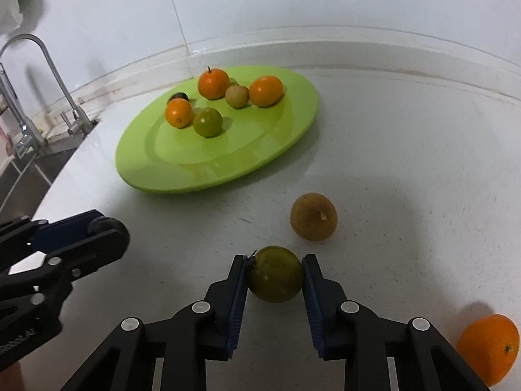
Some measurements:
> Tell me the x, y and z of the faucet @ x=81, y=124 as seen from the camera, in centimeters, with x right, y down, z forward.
-35.5, -13.2, 32.2
